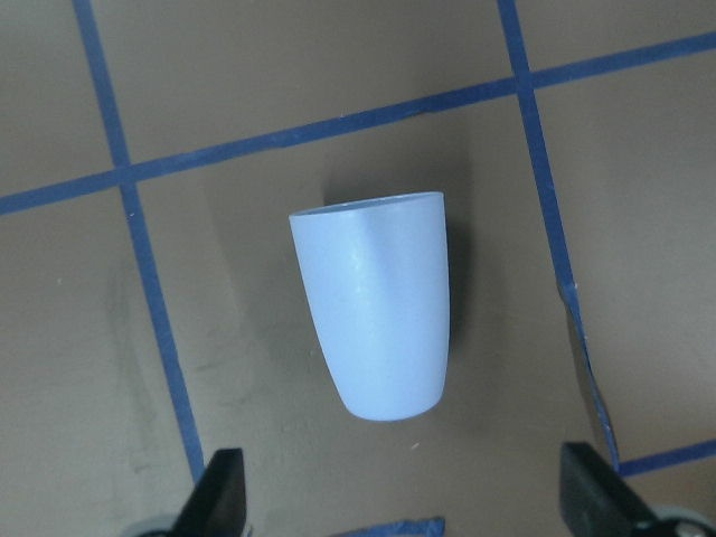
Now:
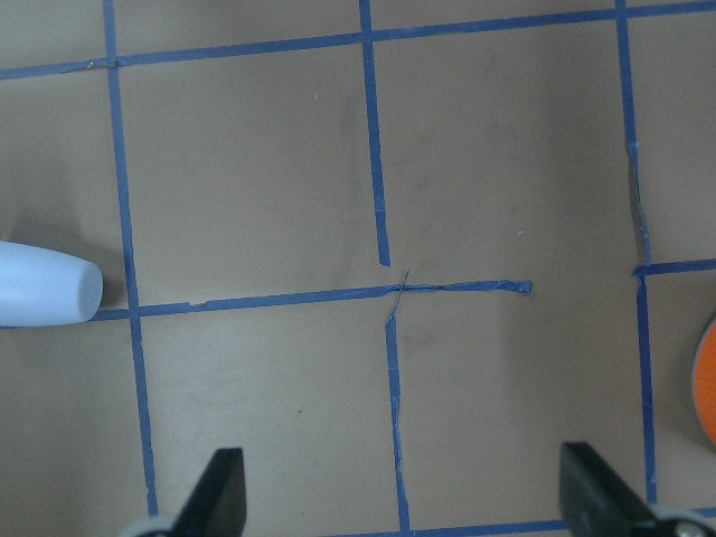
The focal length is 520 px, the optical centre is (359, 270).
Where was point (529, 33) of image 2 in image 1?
[384, 133]
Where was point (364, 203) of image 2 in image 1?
[165, 437]
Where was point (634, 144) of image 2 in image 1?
[572, 286]
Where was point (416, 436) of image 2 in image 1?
out of view
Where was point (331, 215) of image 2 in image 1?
[118, 464]
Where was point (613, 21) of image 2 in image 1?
[514, 98]
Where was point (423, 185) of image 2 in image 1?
[254, 396]
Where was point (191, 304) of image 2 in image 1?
out of view
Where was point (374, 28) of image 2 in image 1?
[134, 160]
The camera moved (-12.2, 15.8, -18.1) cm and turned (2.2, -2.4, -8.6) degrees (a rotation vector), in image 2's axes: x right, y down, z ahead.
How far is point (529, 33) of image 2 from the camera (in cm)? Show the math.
In image 1: (384, 133)
Lens distortion: small
With the camera's turn undone = (384, 133) rotated by (-2.2, 2.4, 8.6) degrees = (424, 160)
Parallax in y = 160 - 33 = 127 px
Pixels from centre = 160 - 270 = -110 px
Depth = (focal length * move down - pixels from centre * move ahead) / parallax = (520 * 15.8 - (-110) * (-18.1)) / 127 = (8216 - 1991) / 127 = 6225 / 127 = 49.0 cm
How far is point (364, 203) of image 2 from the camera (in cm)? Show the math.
In image 1: (165, 437)
Lens distortion: small
With the camera's turn undone = (165, 437) rotated by (-2.2, 2.4, 8.6) degrees = (163, 427)
Parallax in y = 427 - 203 = 224 px
Pixels from centre = 427 - 270 = 157 px
Depth = (focal length * move down - pixels from centre * move ahead) / parallax = (520 * 15.8 - 157 * (-18.1)) / 224 = (8216 - (-2841.7)) / 224 = 11057.7 / 224 = 49.4 cm
